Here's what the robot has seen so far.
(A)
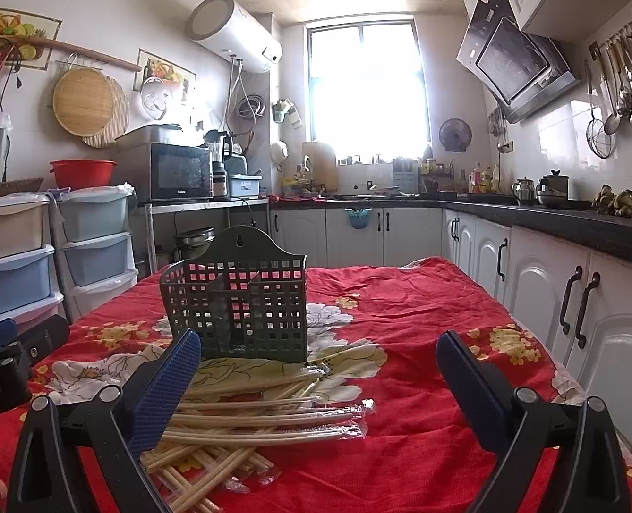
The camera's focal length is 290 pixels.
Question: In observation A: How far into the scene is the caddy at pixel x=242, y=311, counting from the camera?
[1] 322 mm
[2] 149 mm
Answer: 1

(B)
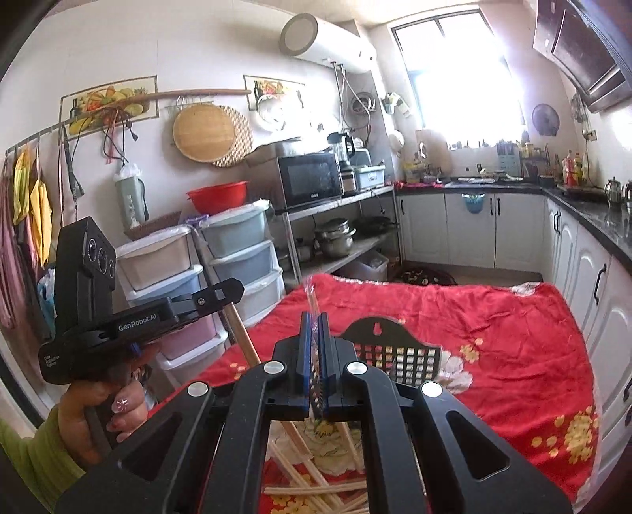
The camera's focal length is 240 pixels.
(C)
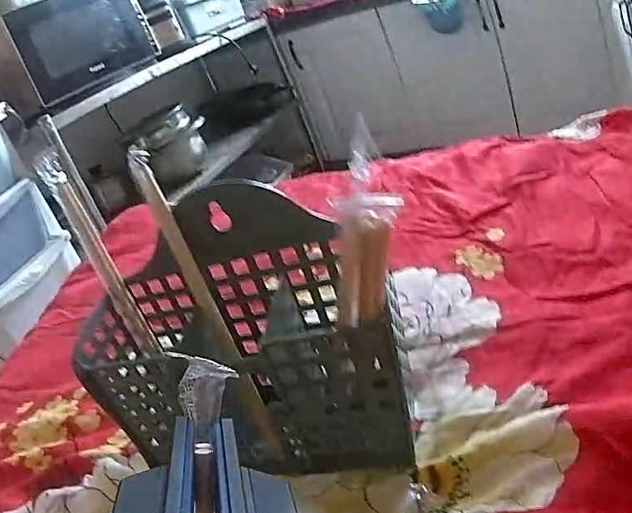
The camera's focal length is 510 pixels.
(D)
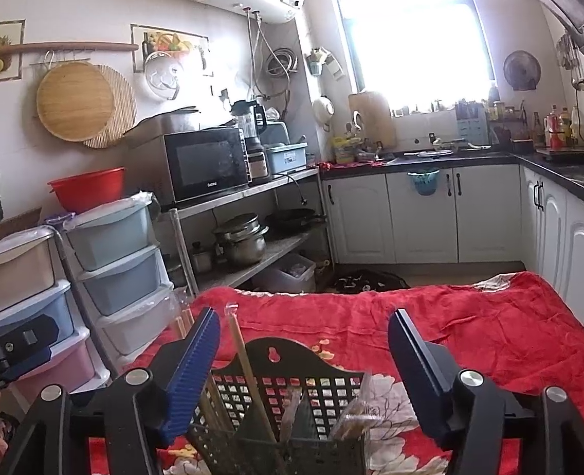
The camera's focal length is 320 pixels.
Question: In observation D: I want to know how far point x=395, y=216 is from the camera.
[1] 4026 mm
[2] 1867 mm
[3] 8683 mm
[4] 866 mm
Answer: 2

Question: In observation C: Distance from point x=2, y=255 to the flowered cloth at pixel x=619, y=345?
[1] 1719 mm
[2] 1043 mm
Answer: 2

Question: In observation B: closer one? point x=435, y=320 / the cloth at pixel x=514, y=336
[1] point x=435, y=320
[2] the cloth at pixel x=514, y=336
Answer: 2

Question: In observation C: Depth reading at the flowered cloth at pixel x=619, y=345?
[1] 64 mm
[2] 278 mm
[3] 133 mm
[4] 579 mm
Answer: 2

